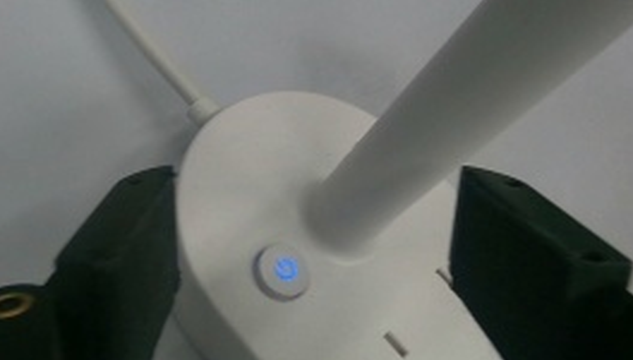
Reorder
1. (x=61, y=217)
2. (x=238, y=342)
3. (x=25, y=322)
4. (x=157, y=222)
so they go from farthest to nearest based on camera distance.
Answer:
1. (x=61, y=217)
2. (x=238, y=342)
3. (x=157, y=222)
4. (x=25, y=322)

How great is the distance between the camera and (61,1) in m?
0.195

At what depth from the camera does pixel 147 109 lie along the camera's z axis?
18.7cm

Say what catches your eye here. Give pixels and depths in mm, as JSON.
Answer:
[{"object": "post", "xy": [504, 63], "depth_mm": 98}]

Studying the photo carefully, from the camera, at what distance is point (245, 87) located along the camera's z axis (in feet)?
0.707

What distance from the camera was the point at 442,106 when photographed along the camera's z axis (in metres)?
0.109

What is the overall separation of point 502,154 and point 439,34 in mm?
80

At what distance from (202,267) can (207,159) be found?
34 millimetres

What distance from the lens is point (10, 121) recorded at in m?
0.161

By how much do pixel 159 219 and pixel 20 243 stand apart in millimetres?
85

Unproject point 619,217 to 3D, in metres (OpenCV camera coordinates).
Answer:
(0.155, 0.019, 0.283)

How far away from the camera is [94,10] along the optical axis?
0.200 metres

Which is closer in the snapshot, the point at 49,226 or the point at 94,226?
the point at 94,226

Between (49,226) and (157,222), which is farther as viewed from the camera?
(49,226)

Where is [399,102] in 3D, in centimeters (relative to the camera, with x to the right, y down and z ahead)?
(1.8, -1.8, 12.0)

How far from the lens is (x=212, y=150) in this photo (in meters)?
0.154

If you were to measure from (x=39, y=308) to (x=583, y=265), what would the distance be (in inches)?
2.79

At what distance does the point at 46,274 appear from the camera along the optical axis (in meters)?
0.144
